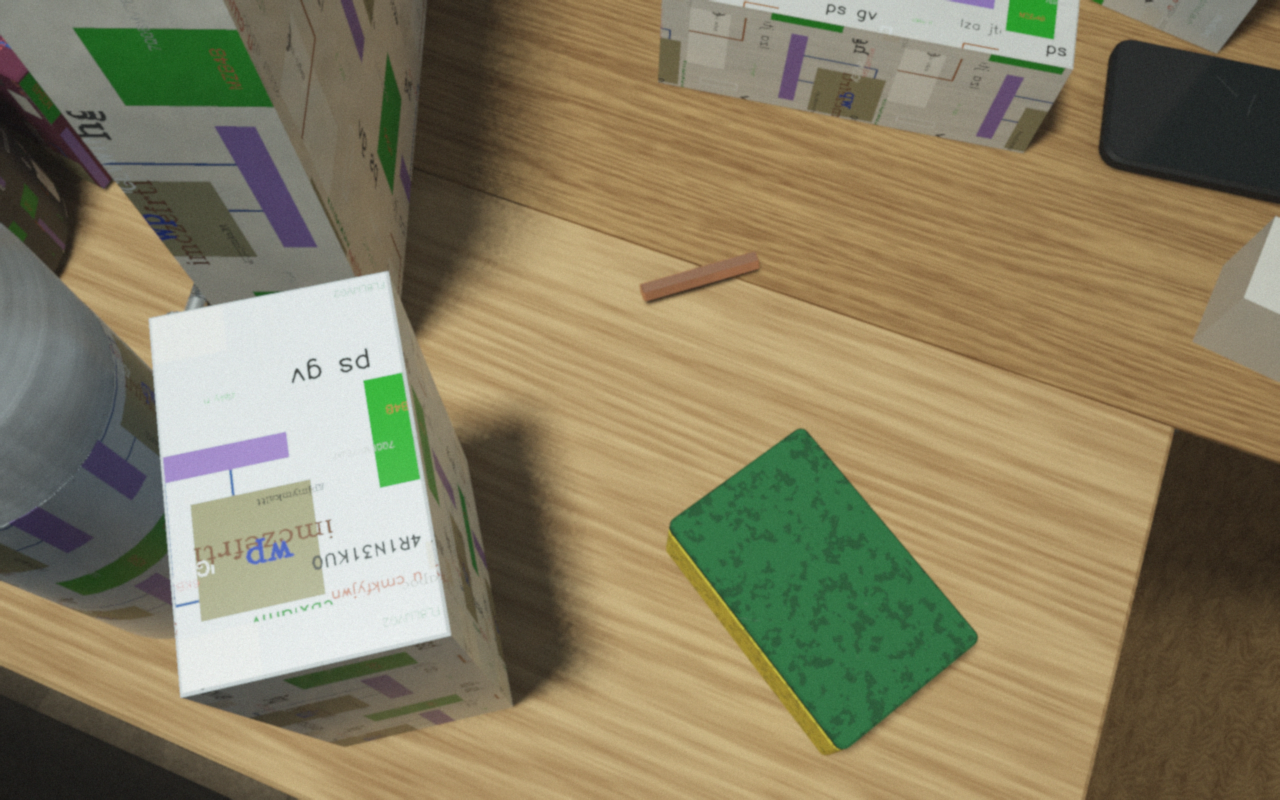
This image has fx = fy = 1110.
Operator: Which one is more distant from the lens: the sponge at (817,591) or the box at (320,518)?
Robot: sponge
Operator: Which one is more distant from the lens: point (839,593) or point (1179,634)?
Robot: point (1179,634)
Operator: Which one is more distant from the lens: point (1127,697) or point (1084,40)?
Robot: point (1127,697)
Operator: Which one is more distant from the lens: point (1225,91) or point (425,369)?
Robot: point (1225,91)
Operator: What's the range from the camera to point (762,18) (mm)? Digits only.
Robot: 453
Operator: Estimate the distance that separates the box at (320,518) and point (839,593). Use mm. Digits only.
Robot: 194
